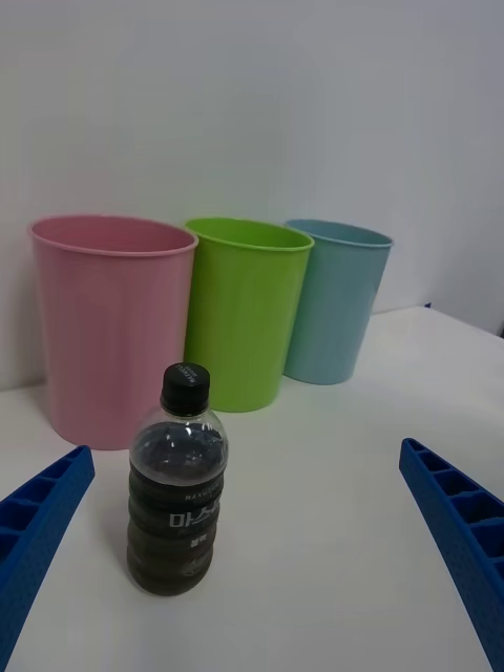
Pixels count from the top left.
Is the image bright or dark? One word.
Bright
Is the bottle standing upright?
Yes, the bottle is standing upright.
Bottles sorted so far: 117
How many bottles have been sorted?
117 bottles
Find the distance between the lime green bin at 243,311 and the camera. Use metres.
About 0.48 meters
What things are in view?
A bottle with a black cap, three colored bins, a white table and blue gripper fingers are in view.
